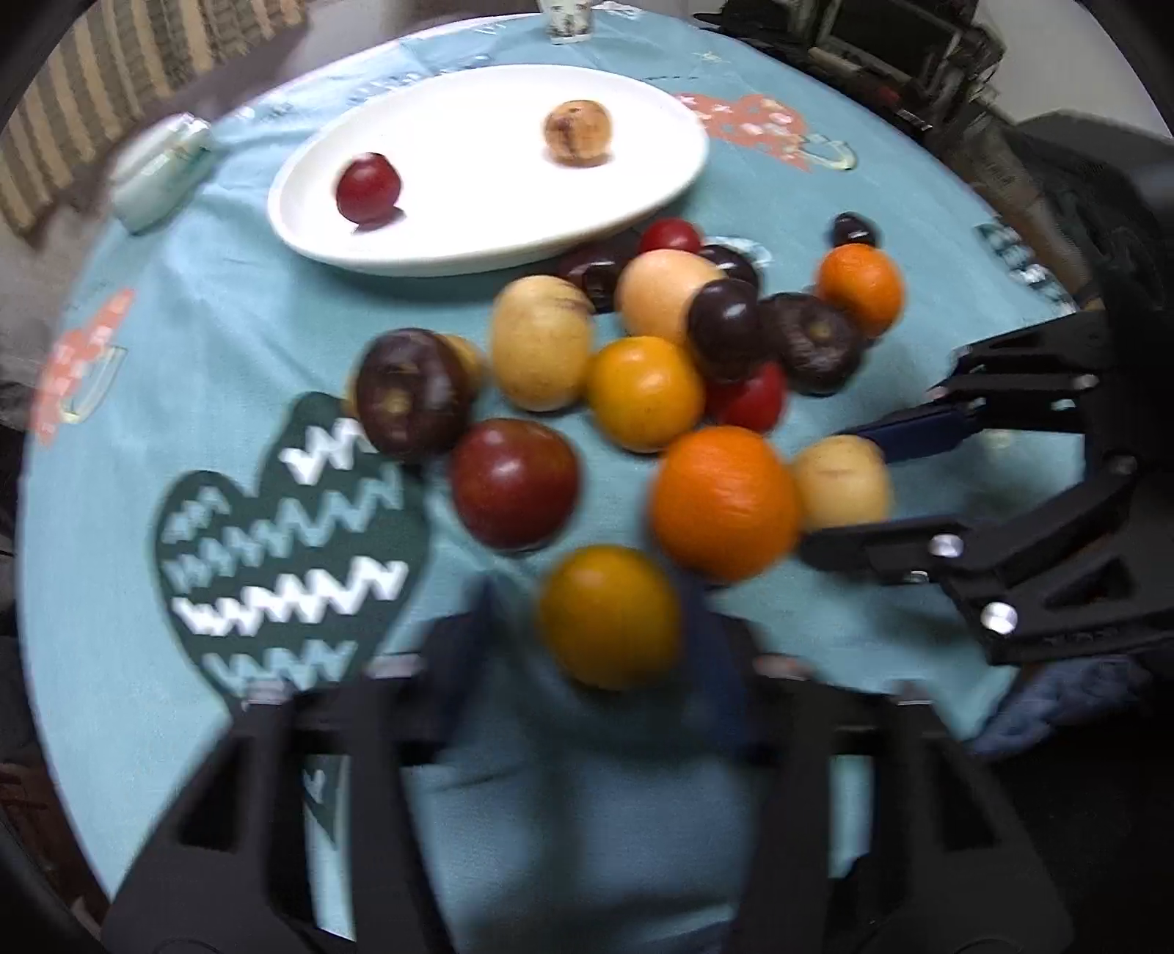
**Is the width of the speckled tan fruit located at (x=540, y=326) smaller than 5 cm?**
yes

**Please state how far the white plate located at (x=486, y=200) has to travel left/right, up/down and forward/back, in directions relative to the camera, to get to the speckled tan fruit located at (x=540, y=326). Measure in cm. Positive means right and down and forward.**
[3.9, 9.8, -7.5]

